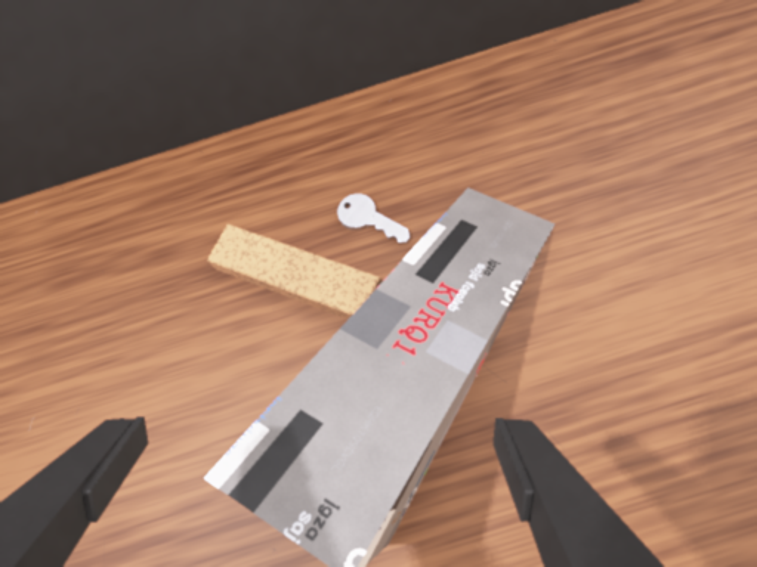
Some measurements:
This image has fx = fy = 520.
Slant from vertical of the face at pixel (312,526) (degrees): 61
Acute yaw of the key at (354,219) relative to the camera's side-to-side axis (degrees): 25
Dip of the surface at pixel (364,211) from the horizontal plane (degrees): 1
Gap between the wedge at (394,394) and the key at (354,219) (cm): 1.2
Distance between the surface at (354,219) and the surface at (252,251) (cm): 5.2
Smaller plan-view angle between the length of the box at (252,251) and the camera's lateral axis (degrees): 23
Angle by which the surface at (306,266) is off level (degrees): 0
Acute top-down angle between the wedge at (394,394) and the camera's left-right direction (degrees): 60
